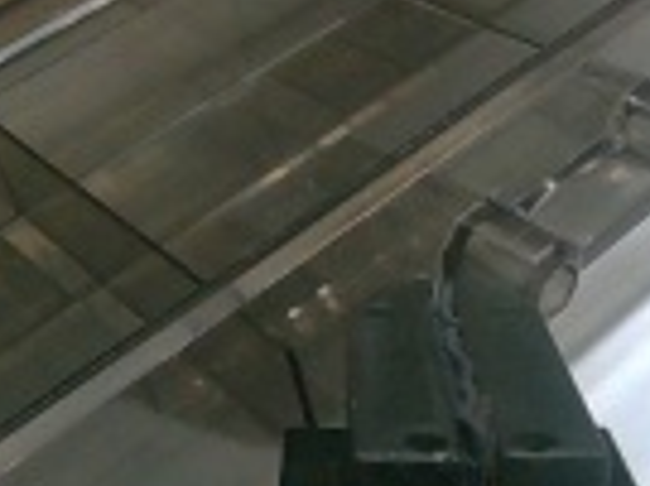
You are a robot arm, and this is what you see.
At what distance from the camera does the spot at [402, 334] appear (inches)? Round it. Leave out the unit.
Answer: 4
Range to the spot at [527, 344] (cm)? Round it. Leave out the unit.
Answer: 9
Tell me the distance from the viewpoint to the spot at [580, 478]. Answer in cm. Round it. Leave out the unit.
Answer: 7
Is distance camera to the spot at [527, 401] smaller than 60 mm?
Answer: no
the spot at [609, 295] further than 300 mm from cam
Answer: no
